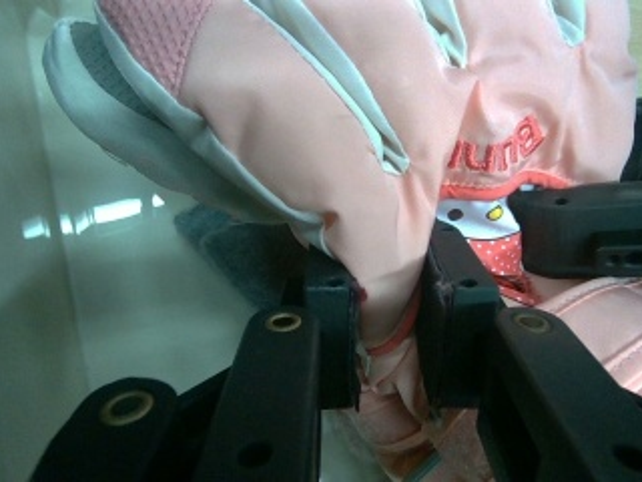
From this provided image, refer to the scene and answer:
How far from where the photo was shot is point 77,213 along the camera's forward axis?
0.533 feet

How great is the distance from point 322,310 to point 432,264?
2.3 centimetres

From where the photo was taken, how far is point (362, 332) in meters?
0.092

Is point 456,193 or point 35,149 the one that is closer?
point 456,193

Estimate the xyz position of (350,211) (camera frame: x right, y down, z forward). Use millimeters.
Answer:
(5, -5, 76)

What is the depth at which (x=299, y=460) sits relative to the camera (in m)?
0.046

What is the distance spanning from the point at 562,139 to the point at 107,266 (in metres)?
0.151

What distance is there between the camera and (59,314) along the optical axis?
0.484ft

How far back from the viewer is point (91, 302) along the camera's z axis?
156mm

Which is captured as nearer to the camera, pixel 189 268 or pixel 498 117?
pixel 498 117

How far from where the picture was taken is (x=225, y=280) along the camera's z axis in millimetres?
174

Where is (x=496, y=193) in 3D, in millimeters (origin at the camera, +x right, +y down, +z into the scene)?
(40, -11, 98)

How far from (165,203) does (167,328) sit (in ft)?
0.159

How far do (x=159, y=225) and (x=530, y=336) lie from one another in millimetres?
145

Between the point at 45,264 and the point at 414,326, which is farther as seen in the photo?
the point at 45,264

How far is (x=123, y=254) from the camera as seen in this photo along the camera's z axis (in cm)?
16.4

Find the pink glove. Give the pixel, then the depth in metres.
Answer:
[418,131], 0.076 metres

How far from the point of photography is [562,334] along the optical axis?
6.3cm
